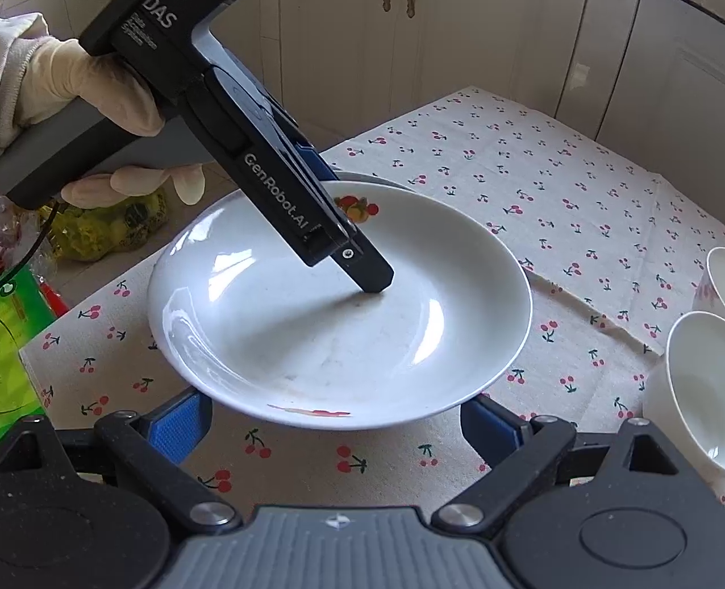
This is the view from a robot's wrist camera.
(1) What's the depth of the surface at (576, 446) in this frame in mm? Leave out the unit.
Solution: 80
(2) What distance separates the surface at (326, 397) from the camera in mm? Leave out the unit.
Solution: 142
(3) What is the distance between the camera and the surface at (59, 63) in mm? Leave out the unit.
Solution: 132
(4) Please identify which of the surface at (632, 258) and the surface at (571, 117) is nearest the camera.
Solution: surface at (632, 258)
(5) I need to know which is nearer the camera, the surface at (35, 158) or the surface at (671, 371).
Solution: surface at (35, 158)
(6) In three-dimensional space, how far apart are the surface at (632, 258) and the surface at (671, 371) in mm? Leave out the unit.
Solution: 124
